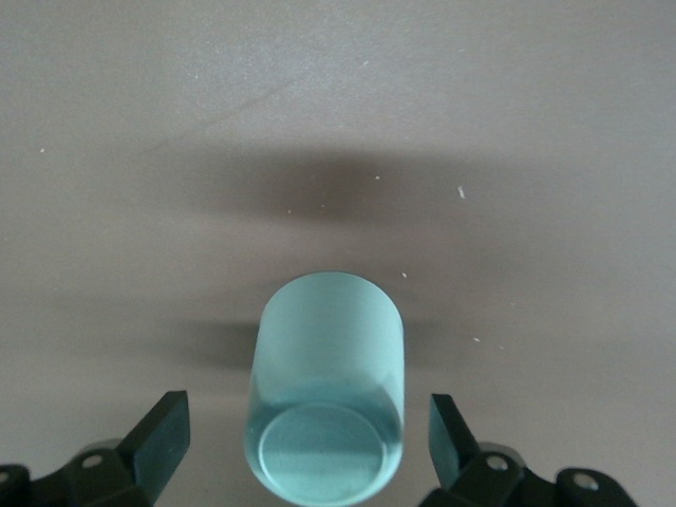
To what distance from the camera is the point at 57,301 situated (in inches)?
8.29

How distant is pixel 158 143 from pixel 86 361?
0.13m

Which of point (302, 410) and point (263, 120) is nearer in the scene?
point (302, 410)

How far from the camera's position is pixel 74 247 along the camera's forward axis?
201mm

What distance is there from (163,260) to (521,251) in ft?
0.58

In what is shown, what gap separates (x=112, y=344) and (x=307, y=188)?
13.6 centimetres

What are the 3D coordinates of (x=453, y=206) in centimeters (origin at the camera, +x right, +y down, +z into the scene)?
(5.3, -2.3, 19.3)

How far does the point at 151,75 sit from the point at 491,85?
5.84 inches

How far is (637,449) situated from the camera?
9.18 inches

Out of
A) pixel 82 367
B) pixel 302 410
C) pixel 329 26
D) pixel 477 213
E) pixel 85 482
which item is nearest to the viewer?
pixel 85 482

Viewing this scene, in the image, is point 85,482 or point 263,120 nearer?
point 85,482

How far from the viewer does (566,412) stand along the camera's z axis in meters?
0.23

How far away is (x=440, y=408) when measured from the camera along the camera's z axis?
13.3 cm

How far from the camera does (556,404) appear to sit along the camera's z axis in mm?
225

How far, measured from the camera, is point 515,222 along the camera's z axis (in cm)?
19.5

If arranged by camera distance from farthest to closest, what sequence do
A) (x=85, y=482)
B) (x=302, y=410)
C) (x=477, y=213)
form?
(x=477, y=213), (x=302, y=410), (x=85, y=482)

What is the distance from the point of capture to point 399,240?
19.8 cm

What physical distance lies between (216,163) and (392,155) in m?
0.08

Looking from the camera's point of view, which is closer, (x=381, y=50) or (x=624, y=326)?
(x=381, y=50)

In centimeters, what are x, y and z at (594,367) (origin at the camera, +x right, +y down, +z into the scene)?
(13.6, 6.0, 21.8)

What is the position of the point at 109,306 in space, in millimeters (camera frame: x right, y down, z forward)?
(-120, 27, 211)

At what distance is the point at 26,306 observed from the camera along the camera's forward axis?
0.21 m

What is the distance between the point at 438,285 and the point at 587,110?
0.10 metres
